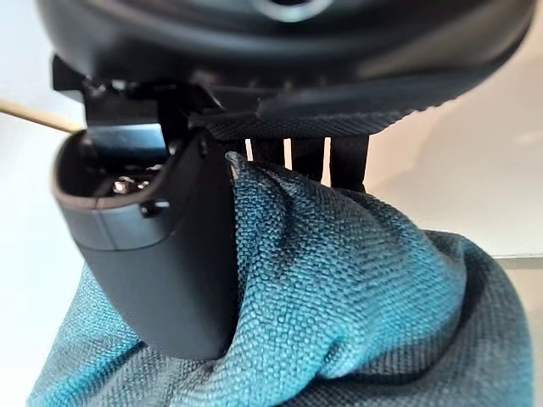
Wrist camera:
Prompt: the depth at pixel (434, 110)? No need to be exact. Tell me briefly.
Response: The distance between the lens and pixel (434, 110) is 0.23 m.

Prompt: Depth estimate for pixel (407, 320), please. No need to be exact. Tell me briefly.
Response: The z-distance from the camera to pixel (407, 320) is 0.07 m.

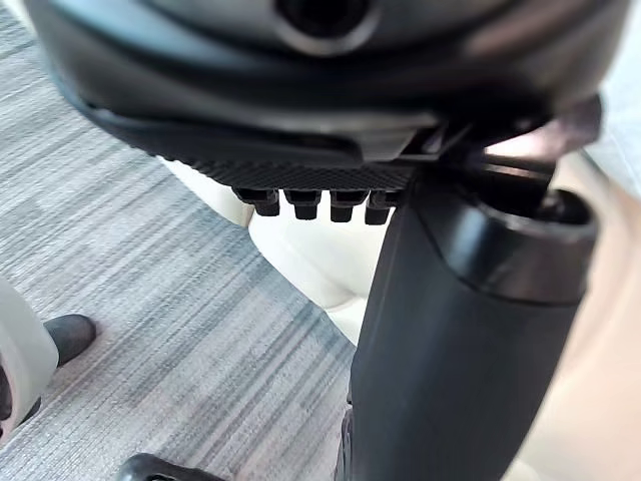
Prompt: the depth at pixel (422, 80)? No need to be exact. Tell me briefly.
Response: The distance between the lens and pixel (422, 80) is 0.04 m.

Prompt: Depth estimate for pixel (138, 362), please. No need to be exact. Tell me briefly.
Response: The z-distance from the camera to pixel (138, 362) is 0.55 m.

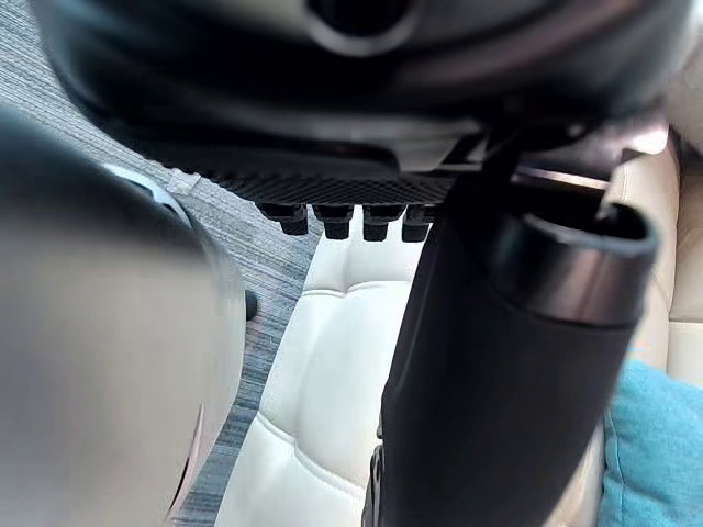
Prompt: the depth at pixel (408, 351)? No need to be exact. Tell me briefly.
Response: The distance between the lens and pixel (408, 351) is 0.06 m.

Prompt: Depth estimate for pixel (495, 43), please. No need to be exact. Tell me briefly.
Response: The z-distance from the camera to pixel (495, 43) is 0.04 m.

